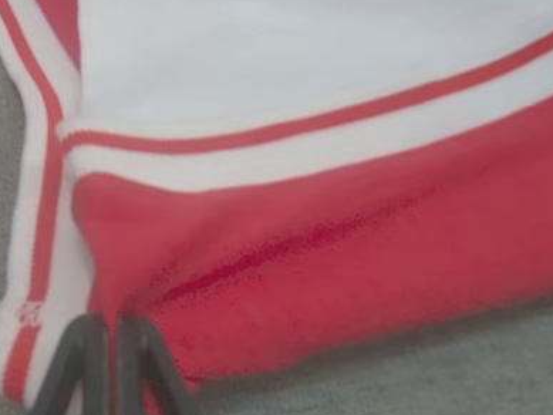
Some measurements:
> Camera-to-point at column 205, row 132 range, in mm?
155 mm.
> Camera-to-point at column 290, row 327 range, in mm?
144 mm.
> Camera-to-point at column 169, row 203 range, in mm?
137 mm.
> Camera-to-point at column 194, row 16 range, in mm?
176 mm.
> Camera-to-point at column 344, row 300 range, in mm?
151 mm.
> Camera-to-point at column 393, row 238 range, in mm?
161 mm.
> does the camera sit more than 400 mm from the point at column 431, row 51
No.
